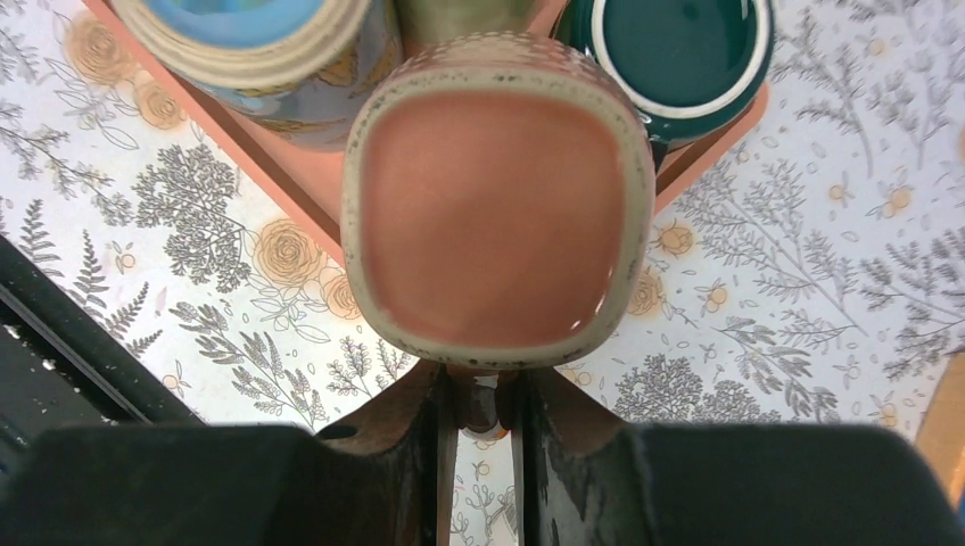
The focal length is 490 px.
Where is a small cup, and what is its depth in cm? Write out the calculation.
Pixel: (497, 182)
Opposite edges: (342, 195), (653, 205)
Size in pixels = sqrt((653 - 342)**2 + (205 - 195)**2) = 311 px
Actual size ~ 5.0 cm
Distance = focal length * actual size / size in pixels = 490 * 5.0 / 311 = 7.9 cm
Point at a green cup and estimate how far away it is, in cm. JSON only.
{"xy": [682, 50], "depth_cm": 18.6}
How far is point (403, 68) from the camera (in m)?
0.080
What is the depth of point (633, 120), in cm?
7.6
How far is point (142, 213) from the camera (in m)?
0.274
